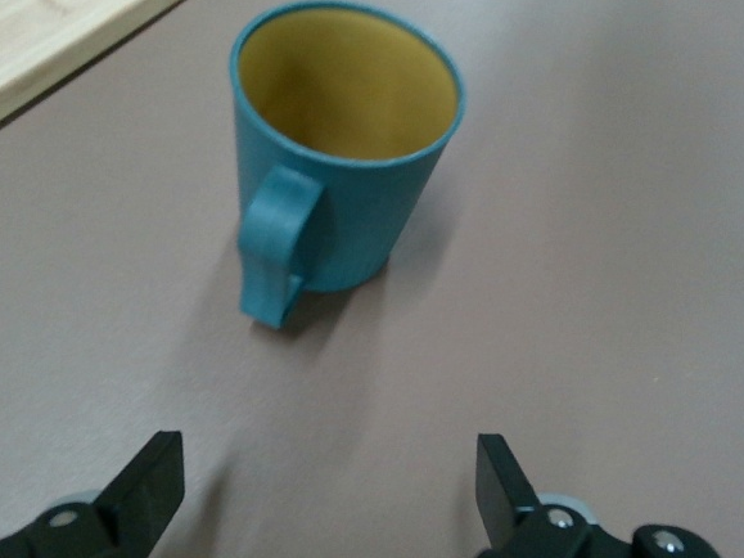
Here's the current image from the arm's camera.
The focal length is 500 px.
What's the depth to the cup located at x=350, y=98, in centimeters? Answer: 22.2cm, roughly.
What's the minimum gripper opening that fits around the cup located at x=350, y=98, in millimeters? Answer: Approximately 72mm.
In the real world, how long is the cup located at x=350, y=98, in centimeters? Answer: Around 11.5cm, longest side.
